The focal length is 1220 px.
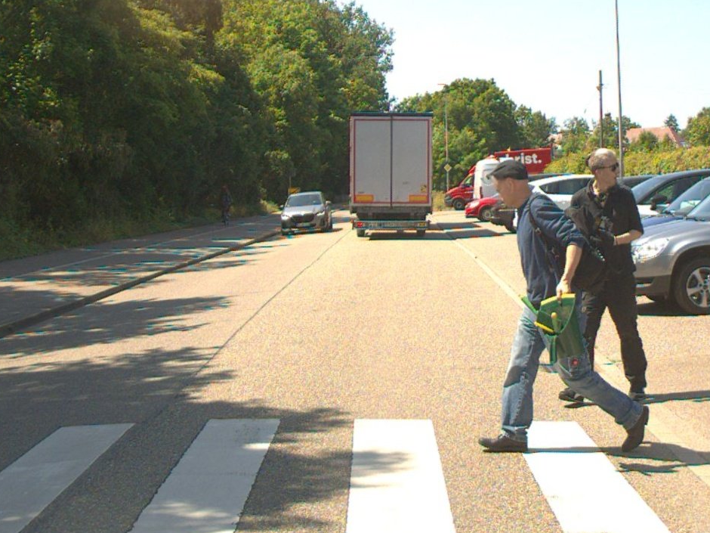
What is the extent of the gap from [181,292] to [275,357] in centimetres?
922

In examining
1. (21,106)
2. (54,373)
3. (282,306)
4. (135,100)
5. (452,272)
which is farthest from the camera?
(135,100)

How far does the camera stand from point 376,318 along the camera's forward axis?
14.9 m

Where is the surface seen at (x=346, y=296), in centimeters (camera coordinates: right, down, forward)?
(-12, 42, 1771)

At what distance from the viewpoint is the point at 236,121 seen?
6706cm

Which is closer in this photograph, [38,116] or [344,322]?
[344,322]

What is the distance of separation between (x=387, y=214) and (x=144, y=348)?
27952 millimetres

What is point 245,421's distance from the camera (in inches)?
335

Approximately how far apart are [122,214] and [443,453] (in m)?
38.9

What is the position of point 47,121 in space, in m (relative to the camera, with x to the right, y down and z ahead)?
(-8.89, -4.01, 35.44)

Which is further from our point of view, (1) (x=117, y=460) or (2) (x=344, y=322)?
(2) (x=344, y=322)

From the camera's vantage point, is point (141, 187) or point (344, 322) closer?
point (344, 322)

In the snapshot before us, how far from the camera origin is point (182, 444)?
309 inches

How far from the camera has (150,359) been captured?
39.3 ft

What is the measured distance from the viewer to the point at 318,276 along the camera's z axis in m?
21.8

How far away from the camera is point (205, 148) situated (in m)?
67.0

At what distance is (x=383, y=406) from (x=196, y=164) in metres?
52.1

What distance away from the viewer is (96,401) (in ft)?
31.7

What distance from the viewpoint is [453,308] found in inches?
632

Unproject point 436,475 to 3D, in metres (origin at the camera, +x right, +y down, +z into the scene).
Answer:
(0.46, 1.11, 6.87)

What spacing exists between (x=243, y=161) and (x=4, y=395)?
5805 cm

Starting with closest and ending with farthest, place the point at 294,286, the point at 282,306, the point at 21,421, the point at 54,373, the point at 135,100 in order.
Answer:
the point at 21,421
the point at 54,373
the point at 282,306
the point at 294,286
the point at 135,100

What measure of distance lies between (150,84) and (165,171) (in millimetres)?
8015
